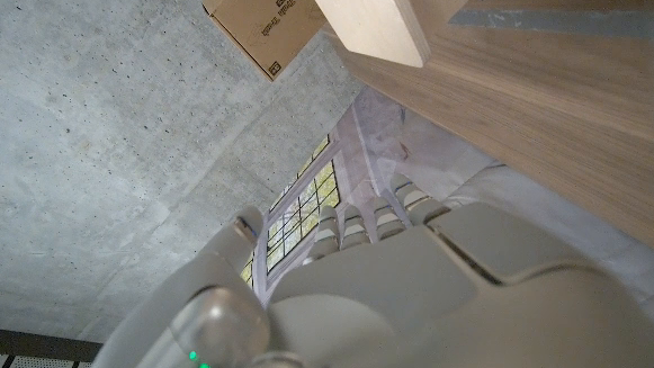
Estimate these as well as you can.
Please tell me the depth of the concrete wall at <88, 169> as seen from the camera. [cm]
74.7
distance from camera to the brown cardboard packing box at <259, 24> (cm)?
40.3
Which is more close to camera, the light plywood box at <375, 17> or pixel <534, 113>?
light plywood box at <375, 17>
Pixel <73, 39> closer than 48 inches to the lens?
Yes
